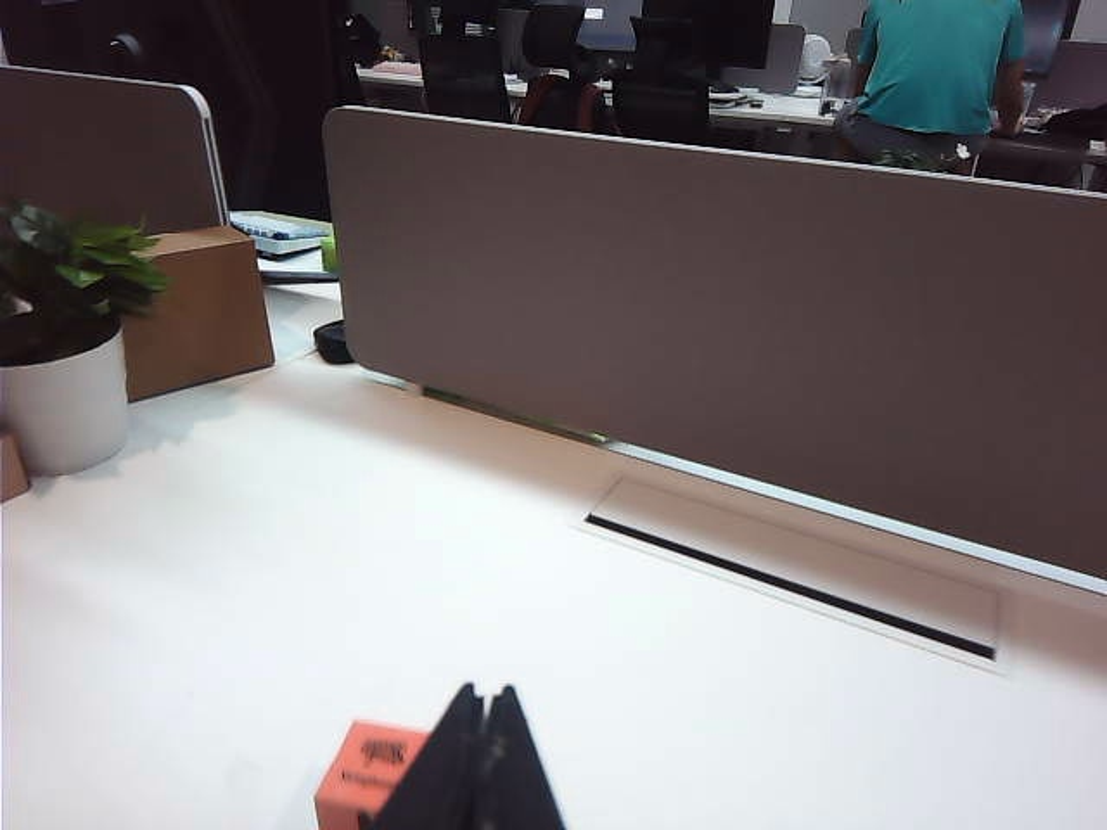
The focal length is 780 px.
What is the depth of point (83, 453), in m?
0.83
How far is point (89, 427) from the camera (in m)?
0.82
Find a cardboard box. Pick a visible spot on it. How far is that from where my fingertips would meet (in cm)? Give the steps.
Where the fingertips would meet: pixel (489, 718), depth ≈ 9.6 cm
Cardboard box: pixel (199, 313), depth ≈ 97.8 cm
Forward = object depth - fingertip depth = 97.8 - 9.6 = 88.2 cm
Right of the fingertips ≈ -44.1 cm
Down from the fingertips ≈ -16.0 cm
Distance = sqrt(forward^2 + right^2 + down^2) = sqrt(88.2^2 + (-44.1)^2 + (-16.0)^2) = 99.9 cm
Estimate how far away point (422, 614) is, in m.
0.66
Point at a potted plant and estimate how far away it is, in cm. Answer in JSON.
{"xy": [59, 346], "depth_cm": 82.7}
